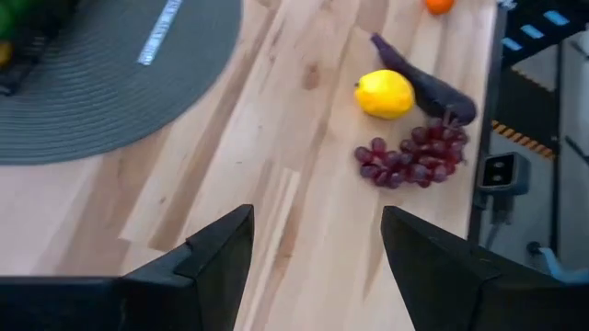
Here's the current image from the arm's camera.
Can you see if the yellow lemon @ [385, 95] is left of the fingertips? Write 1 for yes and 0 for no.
0
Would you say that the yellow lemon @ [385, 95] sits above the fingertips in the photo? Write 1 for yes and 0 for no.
1
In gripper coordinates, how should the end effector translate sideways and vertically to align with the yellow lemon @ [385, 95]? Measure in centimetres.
8.3 right, then 2.0 up
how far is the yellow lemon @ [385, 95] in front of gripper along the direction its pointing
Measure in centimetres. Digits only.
22.8
